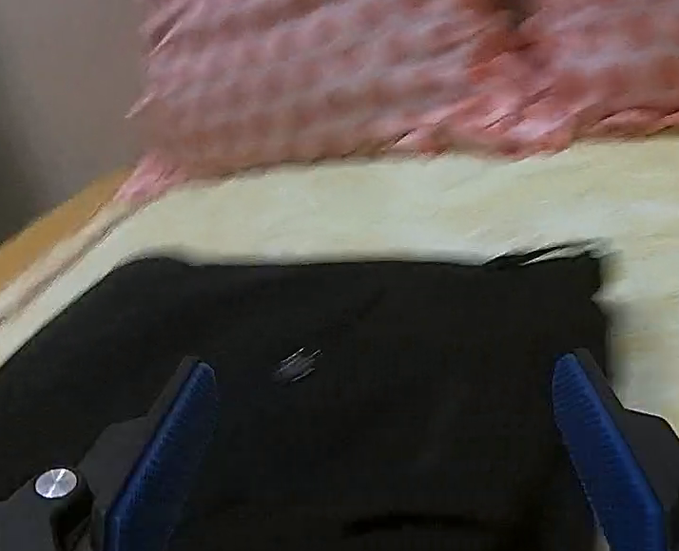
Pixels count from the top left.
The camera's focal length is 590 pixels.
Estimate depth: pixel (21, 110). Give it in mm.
Close to 961 mm.
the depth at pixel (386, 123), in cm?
Roughly 51.8 cm.
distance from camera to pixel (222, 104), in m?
Roughly 0.592 m.
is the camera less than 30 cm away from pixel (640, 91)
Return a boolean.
false
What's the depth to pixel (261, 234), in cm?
46.0 cm.
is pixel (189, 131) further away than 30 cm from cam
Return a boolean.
true
